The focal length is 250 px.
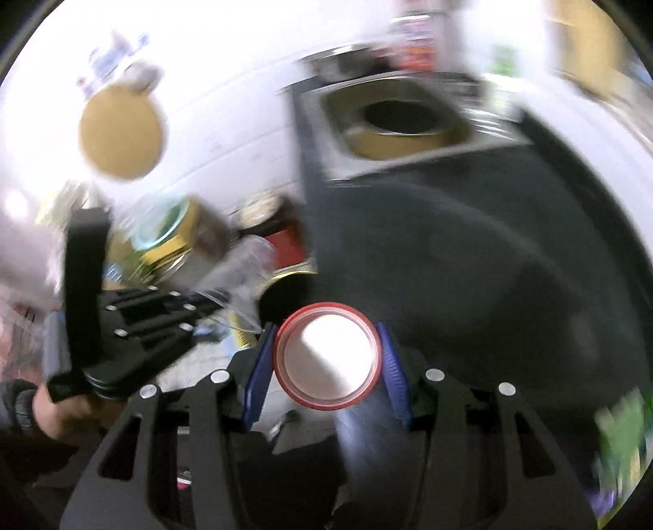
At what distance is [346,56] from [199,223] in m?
0.95

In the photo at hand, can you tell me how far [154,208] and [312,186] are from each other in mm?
800

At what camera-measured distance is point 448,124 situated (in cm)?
45.8

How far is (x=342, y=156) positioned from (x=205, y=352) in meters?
1.18

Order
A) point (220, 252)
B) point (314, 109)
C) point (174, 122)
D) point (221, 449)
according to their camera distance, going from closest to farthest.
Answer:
point (221, 449) < point (314, 109) < point (174, 122) < point (220, 252)

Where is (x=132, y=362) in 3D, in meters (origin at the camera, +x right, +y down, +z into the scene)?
(-0.119, 0.058, 0.108)

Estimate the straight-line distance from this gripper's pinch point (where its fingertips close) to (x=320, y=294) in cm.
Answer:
17.0

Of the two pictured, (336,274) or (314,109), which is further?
(314,109)

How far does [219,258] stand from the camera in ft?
3.93

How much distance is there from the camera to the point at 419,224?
0.31 m

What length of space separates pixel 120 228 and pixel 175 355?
0.93 meters

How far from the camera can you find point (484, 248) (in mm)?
269

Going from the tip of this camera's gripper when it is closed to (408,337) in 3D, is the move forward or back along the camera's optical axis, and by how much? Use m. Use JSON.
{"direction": "forward", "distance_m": 0.118}

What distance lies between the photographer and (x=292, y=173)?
1.12 metres

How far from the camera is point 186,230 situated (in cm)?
95.4

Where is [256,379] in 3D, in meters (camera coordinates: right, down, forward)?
(-0.026, 0.041, 0.082)

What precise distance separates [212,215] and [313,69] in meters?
0.90

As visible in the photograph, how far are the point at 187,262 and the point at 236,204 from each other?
39.8cm

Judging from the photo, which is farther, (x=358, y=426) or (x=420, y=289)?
(x=420, y=289)

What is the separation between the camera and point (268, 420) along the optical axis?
906 mm

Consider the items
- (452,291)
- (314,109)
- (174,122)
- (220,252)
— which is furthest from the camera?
(220,252)

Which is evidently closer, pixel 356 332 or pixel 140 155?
pixel 356 332

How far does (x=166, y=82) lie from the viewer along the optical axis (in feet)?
1.96

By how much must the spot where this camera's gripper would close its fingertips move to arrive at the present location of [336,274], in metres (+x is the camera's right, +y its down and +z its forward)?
(0.008, -0.028, 0.178)

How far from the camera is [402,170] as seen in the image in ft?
1.20

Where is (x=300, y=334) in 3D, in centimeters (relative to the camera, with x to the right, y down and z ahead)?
(-1.3, 3.1, 11.4)

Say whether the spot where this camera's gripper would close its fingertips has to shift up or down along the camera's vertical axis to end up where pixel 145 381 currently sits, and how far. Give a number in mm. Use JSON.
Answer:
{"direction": "down", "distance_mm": 35}
